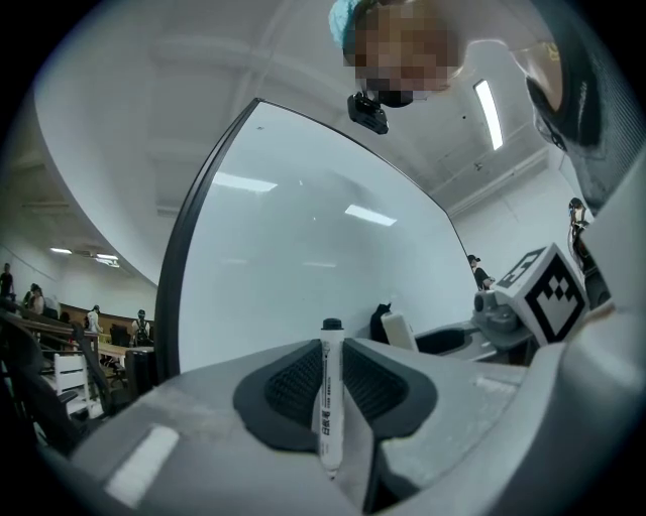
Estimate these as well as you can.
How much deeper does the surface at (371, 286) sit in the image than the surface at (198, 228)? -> 3.7 in.
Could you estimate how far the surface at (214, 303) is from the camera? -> About 4.0 in from the camera.
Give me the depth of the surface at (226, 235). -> Approximately 4.9 in.
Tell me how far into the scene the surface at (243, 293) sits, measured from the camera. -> About 4.6 in.
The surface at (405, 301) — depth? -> Its depth is about 9.2 in.
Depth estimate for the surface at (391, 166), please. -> 19.8 in or so.
